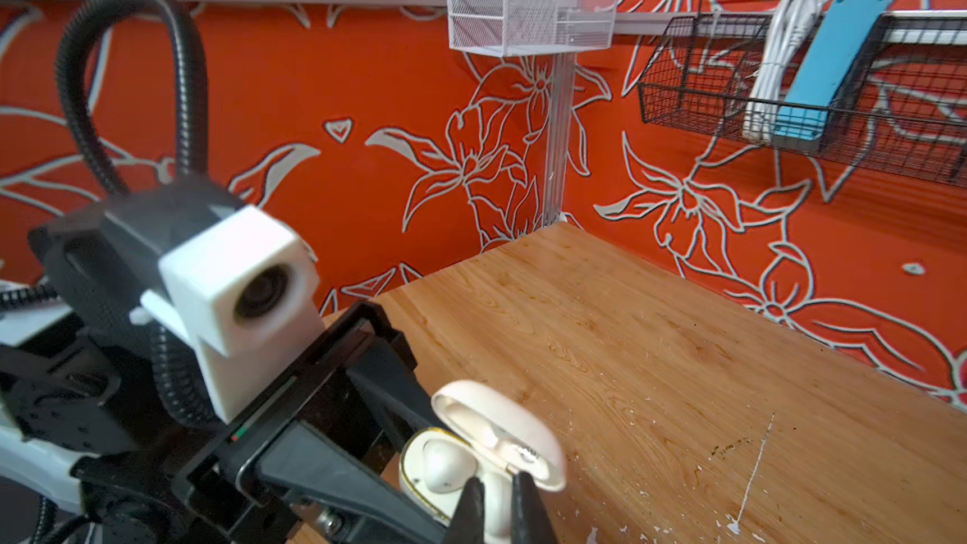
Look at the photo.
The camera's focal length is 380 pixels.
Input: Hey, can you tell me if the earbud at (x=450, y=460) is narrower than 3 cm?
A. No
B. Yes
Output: B
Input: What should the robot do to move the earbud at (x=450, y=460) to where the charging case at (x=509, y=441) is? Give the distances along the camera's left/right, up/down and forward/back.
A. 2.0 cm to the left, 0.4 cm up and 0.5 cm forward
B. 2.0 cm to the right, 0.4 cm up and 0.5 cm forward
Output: B
